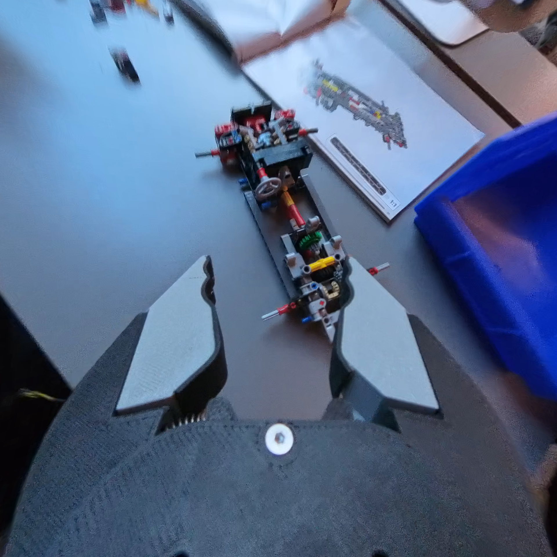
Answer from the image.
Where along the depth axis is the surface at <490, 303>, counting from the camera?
0.212 m
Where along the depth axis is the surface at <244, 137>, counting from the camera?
0.220 m
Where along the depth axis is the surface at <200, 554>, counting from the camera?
0.036 m
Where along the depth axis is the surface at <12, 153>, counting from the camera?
0.219 m
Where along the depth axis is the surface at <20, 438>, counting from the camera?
0.268 m
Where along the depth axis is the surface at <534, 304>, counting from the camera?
0.264 m
